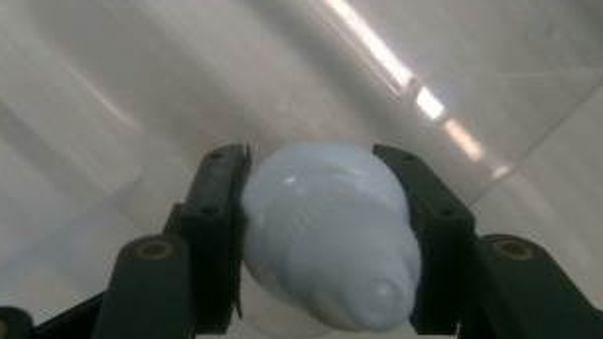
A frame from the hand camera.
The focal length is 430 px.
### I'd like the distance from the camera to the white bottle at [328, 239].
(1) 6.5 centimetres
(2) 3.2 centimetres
1

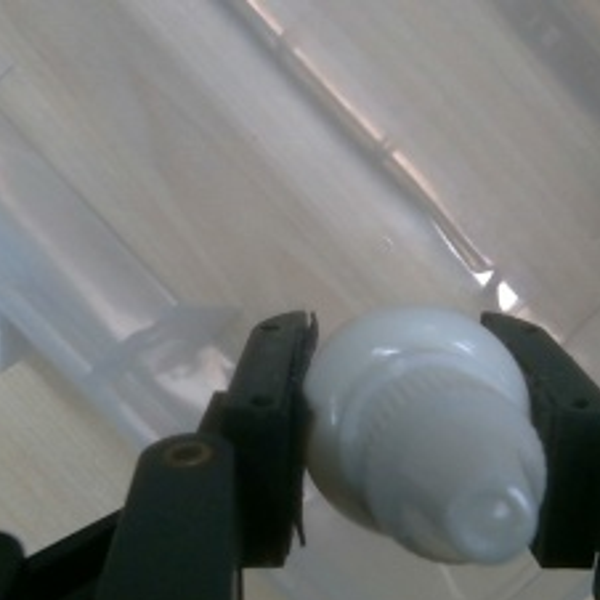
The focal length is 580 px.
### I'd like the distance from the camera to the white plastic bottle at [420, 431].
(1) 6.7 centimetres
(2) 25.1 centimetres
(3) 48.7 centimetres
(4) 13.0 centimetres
1

